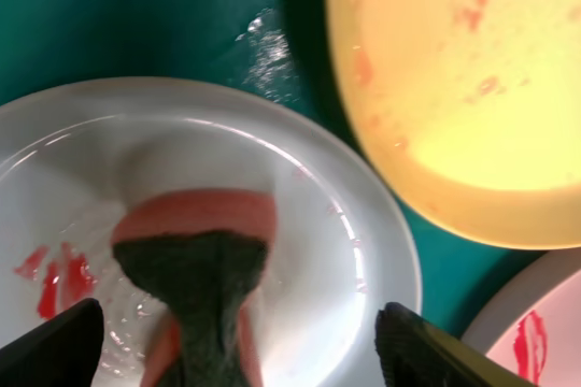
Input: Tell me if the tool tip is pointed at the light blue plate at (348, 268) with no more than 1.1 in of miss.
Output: No.
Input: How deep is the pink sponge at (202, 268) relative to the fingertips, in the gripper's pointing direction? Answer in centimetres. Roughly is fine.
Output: 1
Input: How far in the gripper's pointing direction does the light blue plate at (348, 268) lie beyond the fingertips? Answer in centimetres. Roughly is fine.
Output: 4
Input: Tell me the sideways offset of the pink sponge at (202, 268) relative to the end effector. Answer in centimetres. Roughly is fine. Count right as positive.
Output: -1
